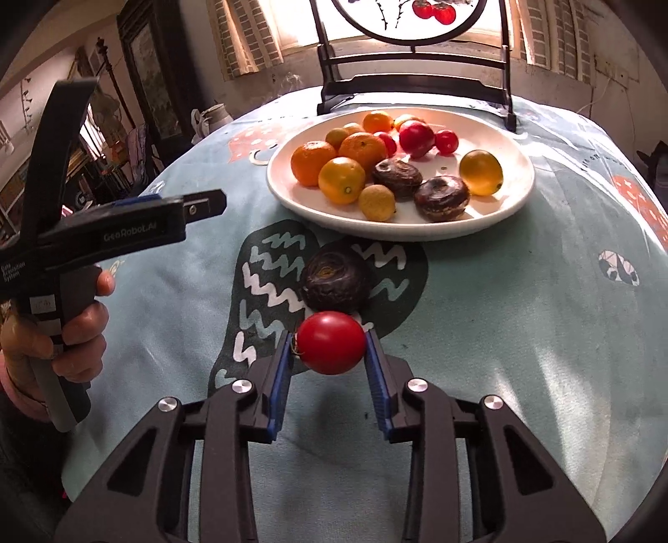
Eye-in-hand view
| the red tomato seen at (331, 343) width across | 3.1 cm. |
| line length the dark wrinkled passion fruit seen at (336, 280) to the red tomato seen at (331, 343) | 4.6 cm. |
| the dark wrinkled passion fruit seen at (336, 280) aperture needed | 4.3 cm. |
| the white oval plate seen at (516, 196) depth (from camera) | 14.5 cm. |
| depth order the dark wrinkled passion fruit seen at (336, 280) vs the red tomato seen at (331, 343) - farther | The dark wrinkled passion fruit. |
